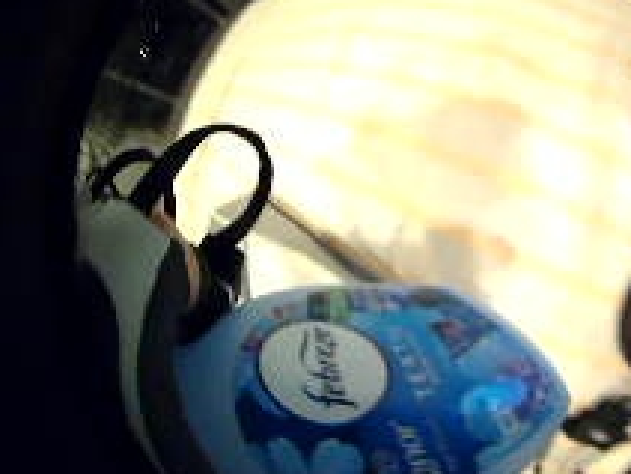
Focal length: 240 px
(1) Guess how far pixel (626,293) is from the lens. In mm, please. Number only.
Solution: 80
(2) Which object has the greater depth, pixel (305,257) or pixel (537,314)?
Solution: pixel (305,257)
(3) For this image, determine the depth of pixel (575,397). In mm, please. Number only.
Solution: 118
